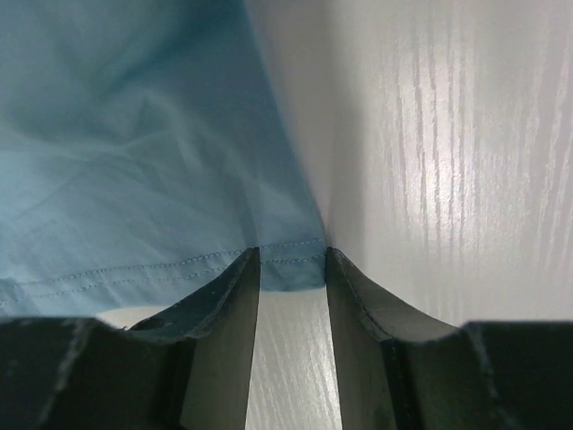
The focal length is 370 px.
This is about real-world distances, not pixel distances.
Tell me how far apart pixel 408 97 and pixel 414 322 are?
0.09 metres

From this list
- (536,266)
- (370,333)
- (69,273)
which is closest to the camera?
(370,333)

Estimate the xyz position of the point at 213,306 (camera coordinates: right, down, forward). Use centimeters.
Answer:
(-1.8, 2.2, 8.8)

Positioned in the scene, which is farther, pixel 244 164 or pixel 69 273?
pixel 69 273

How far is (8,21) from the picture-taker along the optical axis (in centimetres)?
12.5

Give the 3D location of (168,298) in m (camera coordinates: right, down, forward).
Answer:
(-0.058, 0.041, 0.179)

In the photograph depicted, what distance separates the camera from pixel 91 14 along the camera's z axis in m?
0.12

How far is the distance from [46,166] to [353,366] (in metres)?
0.15

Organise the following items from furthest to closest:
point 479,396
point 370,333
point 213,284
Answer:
point 213,284 > point 370,333 > point 479,396

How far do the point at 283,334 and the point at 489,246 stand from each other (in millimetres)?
100

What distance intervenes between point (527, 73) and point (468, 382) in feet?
0.41

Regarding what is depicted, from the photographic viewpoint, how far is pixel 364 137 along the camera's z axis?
0.14m

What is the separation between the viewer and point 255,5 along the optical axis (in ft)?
0.40

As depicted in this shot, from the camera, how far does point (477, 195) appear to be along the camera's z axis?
13.8 centimetres

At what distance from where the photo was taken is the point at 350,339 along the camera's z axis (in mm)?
87

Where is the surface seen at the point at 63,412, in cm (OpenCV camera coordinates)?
(-1.9, 1.7, 3.1)

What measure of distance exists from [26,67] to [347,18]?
118mm

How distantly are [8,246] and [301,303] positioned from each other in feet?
0.47

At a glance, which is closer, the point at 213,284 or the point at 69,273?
the point at 213,284

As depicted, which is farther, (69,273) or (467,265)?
(69,273)

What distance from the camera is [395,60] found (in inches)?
4.93

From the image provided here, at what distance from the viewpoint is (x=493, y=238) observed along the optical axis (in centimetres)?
14.3

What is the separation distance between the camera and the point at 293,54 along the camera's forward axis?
5.07 inches
